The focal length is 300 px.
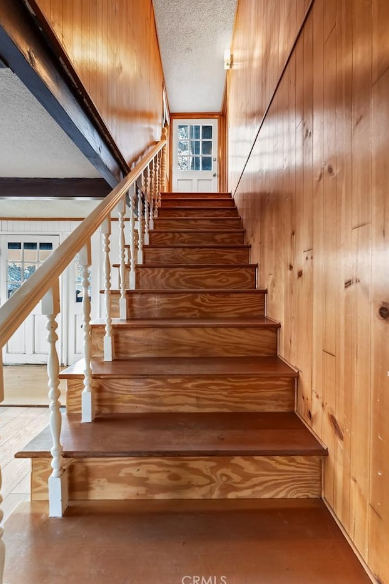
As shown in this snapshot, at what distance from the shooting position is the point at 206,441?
1.07 metres

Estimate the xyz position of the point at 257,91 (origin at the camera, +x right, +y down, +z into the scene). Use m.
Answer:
(0.48, -1.51, 2.24)

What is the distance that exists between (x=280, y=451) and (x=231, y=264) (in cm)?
136

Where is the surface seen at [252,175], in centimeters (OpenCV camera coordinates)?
(47, -94, 241)

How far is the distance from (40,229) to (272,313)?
12.9ft

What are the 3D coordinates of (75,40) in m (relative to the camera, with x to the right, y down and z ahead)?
(-0.49, -1.05, 1.24)

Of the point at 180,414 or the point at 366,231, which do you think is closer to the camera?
the point at 366,231

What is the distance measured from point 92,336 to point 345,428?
1181mm

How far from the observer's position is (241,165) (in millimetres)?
3042

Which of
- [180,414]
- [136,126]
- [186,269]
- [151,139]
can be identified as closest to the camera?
[180,414]

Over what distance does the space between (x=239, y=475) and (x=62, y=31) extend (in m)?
1.73

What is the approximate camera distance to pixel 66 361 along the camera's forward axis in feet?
13.9

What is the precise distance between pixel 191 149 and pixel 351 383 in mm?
5417

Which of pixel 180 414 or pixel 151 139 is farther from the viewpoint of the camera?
pixel 151 139

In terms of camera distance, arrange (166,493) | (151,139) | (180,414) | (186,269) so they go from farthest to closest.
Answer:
(151,139) → (186,269) → (180,414) → (166,493)

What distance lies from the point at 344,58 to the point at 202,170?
480 cm

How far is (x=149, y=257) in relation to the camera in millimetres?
2314

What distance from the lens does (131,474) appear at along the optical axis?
1.04 meters

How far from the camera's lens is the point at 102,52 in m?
1.61

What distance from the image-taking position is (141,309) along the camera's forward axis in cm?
183

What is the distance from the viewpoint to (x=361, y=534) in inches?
32.2

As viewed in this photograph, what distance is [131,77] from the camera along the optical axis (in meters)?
2.34

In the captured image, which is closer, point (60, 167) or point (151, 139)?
point (60, 167)
